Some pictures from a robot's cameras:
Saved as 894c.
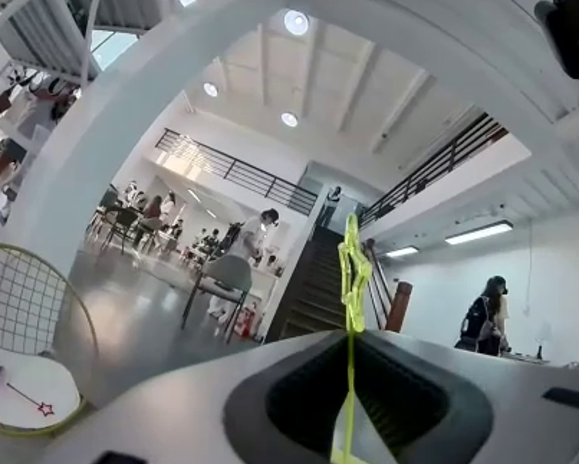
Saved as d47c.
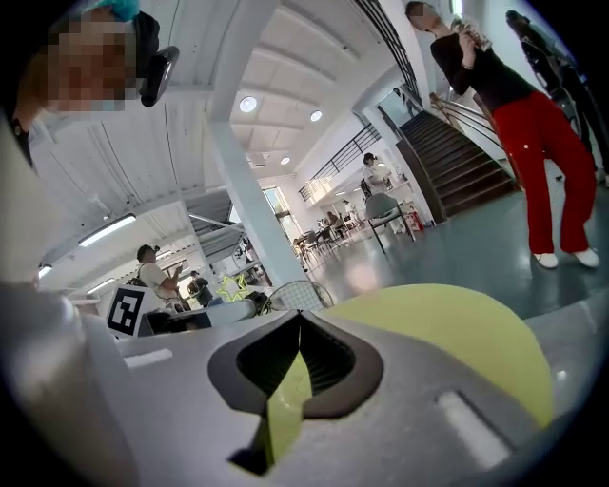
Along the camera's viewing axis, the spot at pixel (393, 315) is 0.31 m out.
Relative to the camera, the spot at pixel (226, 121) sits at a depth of 1.25 m.
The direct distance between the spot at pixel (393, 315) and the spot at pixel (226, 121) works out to 2.11 m.
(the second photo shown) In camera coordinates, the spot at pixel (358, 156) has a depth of 5.30 m.
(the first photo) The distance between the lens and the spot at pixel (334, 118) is 6.48 m.
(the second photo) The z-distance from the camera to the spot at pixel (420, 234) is 1.70 m.
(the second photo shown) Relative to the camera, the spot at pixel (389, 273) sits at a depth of 1.34 m.
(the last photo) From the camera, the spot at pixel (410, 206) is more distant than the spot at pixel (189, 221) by 0.84 m.
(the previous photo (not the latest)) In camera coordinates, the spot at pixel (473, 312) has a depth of 1.45 m.
